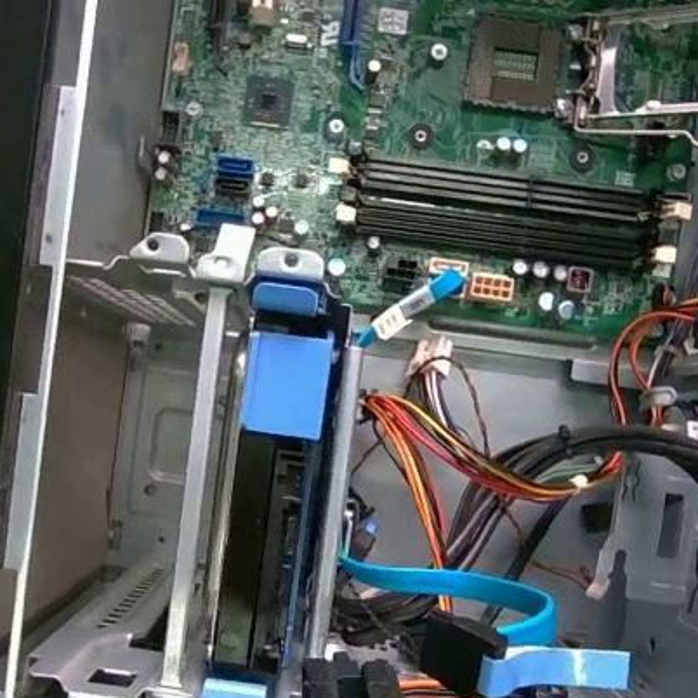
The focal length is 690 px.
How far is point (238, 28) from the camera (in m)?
0.32
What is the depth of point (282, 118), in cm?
31.9
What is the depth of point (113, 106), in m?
0.27
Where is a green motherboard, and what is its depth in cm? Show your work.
Position in the image: (389, 134)
Opposite edges: (160, 128), (689, 180)
Apparent size = sqrt((689 - 160)**2 + (180 - 128)**2) = 532 px
Actual size ~ 24.5 cm
Distance from the camera = focal length * actual size / apparent size = 690 * 24.5 / 532 = 31.8 cm
